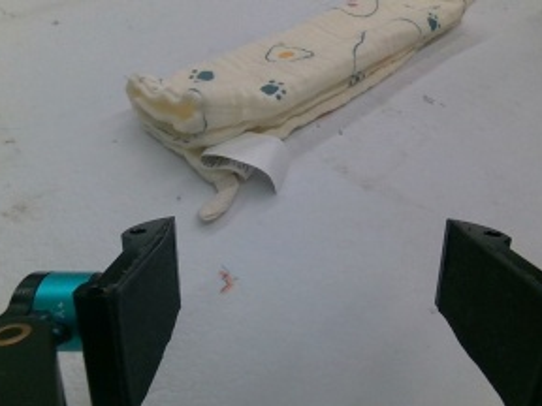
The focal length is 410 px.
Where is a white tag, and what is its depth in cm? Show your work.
Location: (253, 151)
Edges: (219, 144), (287, 168)
Apparent span = √((287 - 219)² + (168 - 144)²) = 72 px
Real span ≈ 3.8 cm
Distance from the camera = focal length · real span / apparent span = 410 · 3.8 / 72 = 21.6 cm
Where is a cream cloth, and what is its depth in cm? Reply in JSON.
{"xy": [264, 89], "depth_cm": 22.2}
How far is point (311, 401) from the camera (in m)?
0.146
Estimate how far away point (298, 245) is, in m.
0.190
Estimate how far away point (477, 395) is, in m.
0.150
